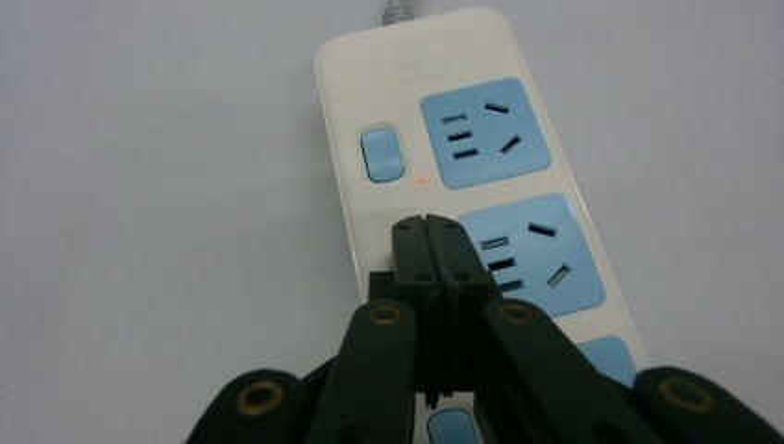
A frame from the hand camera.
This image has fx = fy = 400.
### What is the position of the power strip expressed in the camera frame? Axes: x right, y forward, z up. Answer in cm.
[1.6, 12.4, 2.4]

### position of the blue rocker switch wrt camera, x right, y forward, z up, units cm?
[-0.2, 12.4, 1.7]

